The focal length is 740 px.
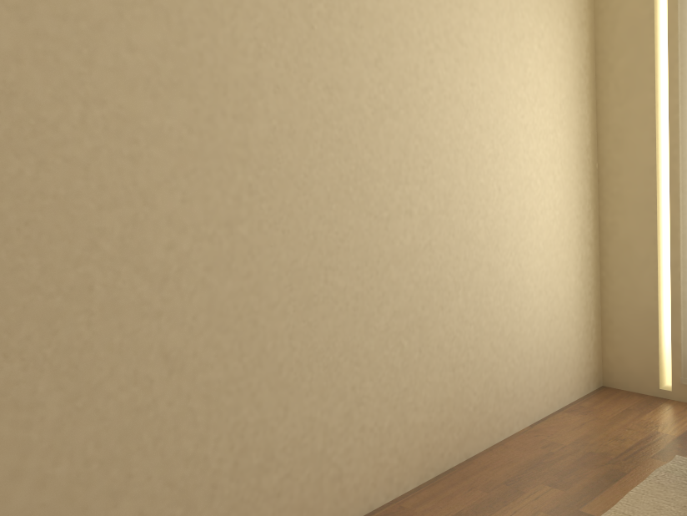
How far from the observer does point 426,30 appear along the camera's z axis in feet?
10.5

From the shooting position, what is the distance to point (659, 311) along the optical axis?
4.16 meters

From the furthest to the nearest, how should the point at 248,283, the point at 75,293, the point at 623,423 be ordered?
1. the point at 623,423
2. the point at 248,283
3. the point at 75,293

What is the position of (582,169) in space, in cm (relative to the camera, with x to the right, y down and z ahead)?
(136, -50, 416)

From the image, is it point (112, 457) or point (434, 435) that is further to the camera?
point (434, 435)

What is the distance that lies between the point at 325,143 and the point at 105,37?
0.92m

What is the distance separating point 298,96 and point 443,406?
5.22 feet

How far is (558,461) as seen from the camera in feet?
11.4

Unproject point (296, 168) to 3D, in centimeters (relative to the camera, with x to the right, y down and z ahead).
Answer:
(-17, -33, 275)

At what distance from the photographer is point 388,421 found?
10.4ft

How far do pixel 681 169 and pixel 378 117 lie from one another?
1884 millimetres

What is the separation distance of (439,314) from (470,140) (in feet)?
2.71

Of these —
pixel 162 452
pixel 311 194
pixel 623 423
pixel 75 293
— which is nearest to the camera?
pixel 75 293

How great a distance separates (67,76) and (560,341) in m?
2.98

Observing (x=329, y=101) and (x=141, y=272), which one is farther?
(x=329, y=101)

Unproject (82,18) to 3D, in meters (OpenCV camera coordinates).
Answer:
(-0.76, -0.70, 2.16)

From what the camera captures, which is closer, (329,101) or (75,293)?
(75,293)

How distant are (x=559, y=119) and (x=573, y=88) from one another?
0.76ft

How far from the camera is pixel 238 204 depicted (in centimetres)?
258

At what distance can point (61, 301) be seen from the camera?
85.8 inches

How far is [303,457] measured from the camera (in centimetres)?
286

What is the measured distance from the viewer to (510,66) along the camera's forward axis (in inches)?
143

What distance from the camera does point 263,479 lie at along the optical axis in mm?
2735
